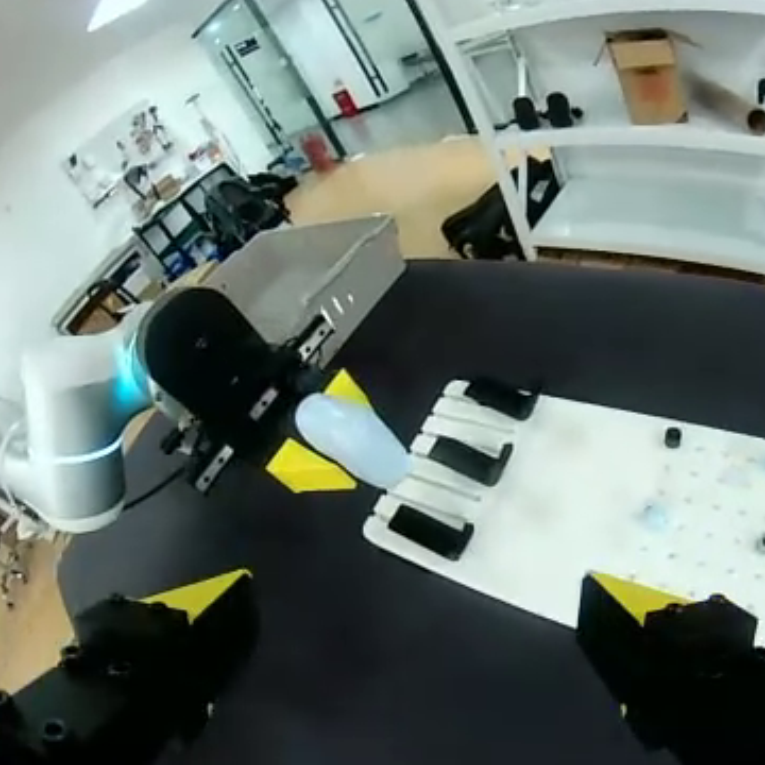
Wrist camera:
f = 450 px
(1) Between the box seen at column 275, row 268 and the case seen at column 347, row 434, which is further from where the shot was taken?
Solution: the box
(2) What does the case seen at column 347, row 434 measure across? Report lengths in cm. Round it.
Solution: about 3 centimeters
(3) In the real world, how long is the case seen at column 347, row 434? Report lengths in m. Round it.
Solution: about 0.06 meters
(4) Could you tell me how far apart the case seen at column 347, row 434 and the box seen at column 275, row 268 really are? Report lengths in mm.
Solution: about 642 millimeters
